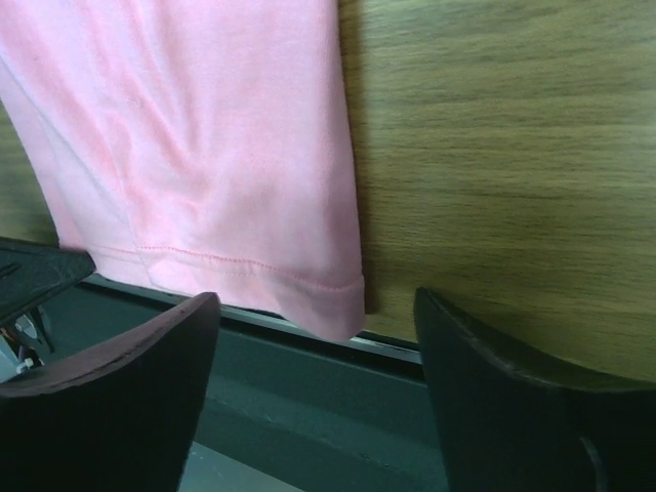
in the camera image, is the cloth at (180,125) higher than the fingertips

yes

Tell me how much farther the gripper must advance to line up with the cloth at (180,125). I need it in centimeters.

approximately 6.0 centimeters

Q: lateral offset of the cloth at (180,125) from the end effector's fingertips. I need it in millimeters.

left 54 millimeters

